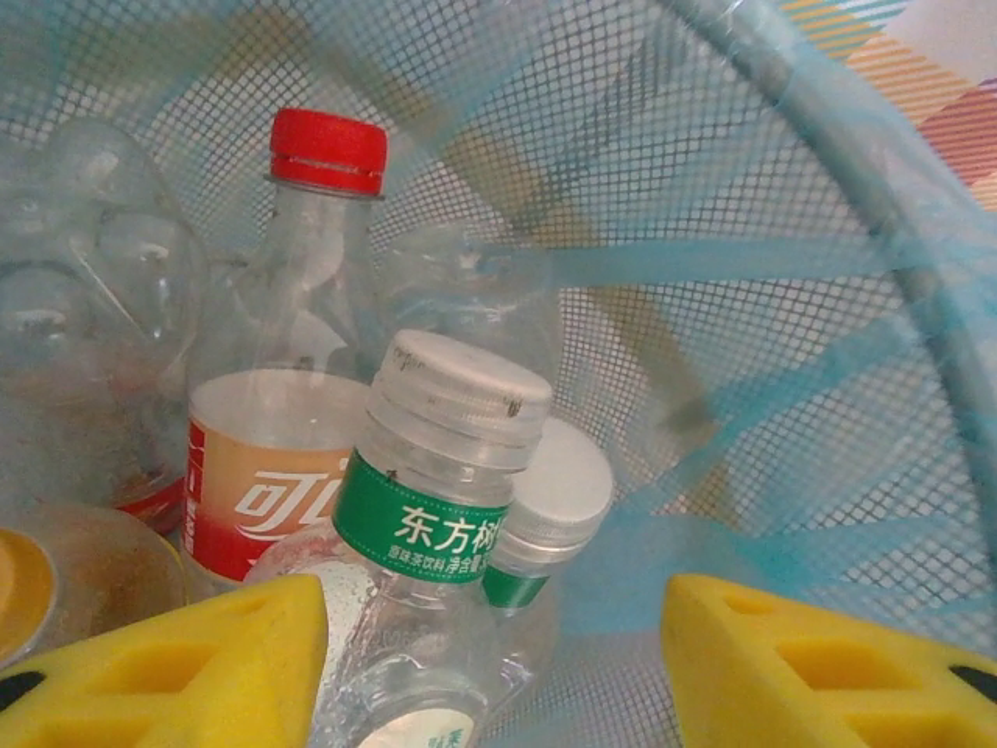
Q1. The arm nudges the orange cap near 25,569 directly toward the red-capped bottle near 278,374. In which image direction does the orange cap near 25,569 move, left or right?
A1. right

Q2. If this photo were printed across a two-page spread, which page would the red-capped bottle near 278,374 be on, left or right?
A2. left

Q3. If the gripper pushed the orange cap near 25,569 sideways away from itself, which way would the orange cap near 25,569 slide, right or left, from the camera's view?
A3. left

